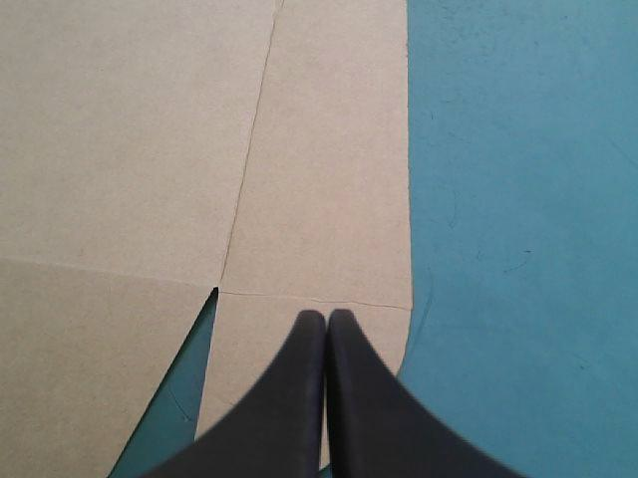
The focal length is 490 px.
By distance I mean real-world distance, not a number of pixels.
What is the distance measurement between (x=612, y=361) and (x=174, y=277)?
225 millimetres

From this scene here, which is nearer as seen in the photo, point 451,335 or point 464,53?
point 451,335

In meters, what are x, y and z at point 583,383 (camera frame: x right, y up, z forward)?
(0.129, -0.082, 0.241)

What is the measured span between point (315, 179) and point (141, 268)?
0.110m

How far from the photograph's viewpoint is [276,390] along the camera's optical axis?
0.270 feet

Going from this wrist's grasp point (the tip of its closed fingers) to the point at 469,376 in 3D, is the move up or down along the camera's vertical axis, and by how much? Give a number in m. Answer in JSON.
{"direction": "down", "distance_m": 0.046}

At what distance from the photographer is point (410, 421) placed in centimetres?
7.3

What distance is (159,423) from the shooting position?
0.222 m

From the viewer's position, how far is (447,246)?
0.276 metres

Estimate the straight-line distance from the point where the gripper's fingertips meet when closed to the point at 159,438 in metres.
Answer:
0.137

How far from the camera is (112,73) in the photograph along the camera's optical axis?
0.332 metres

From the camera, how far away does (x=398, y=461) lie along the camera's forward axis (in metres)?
0.062

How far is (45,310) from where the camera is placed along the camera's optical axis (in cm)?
24.6

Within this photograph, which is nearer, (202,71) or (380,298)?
(380,298)

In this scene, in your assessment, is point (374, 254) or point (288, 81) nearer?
point (374, 254)

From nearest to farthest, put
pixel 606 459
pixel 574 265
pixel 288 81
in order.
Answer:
pixel 606 459 → pixel 574 265 → pixel 288 81

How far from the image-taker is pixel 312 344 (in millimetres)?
99

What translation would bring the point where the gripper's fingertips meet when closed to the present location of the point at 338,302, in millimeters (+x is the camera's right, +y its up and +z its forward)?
(9, -13, 133)

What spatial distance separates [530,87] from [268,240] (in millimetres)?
215

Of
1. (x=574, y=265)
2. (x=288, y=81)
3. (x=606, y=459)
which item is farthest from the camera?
(x=288, y=81)

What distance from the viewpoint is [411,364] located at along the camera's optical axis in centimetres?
24.1

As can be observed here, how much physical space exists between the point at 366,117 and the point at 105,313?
0.636 ft

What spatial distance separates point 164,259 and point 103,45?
177 millimetres

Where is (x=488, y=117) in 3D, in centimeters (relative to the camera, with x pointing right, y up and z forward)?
(11.3, 6.6, 32.8)

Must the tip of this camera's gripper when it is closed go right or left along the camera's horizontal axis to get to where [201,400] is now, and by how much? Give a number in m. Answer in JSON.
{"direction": "left", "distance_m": 0.055}

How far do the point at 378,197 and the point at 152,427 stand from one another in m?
0.167

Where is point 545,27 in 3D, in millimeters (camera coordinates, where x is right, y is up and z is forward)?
(173, 143, 377)
